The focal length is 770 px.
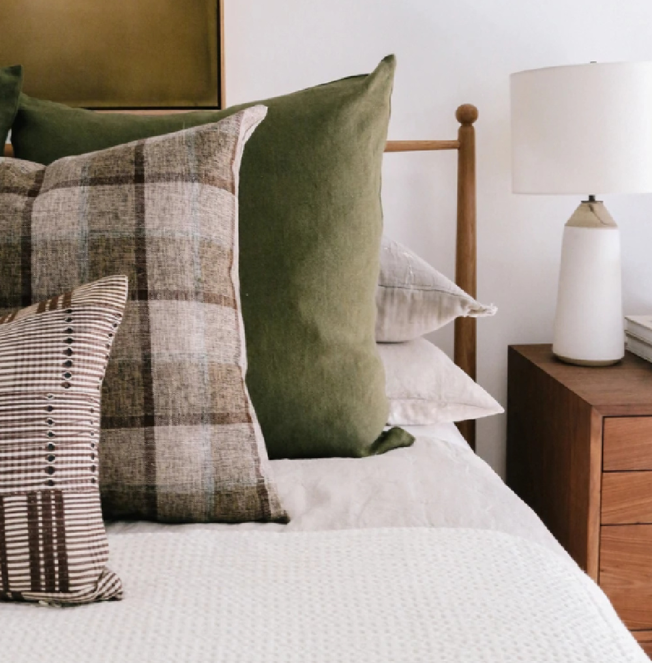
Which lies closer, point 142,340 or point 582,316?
point 142,340

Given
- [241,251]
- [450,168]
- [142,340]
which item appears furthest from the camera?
[450,168]

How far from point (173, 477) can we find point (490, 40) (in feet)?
4.38

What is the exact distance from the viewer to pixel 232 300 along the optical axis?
2.87ft

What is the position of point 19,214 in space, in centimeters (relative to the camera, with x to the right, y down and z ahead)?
(-34, -13, 85)

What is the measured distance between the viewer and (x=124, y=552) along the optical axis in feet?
2.39

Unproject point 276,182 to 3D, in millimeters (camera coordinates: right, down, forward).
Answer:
(-66, -200, 1033)

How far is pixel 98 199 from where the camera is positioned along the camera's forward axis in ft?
2.78

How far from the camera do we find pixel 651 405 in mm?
1320

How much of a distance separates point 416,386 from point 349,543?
57 cm

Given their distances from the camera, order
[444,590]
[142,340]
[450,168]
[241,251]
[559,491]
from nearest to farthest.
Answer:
[444,590] → [142,340] → [241,251] → [559,491] → [450,168]

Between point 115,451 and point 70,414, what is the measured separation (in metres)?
0.16

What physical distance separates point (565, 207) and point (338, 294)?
38.5 inches

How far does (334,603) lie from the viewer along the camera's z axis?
0.63 meters

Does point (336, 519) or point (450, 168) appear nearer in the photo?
point (336, 519)

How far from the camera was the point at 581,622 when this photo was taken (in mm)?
620

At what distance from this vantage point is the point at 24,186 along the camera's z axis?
34.8 inches

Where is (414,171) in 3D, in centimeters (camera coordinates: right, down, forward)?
(20, -37, 177)

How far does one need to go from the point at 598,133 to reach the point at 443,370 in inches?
20.7

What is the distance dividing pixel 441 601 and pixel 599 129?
105 cm

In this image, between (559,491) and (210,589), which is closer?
(210,589)

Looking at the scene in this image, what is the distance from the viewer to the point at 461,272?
1.69m

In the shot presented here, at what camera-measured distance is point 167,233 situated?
835 mm
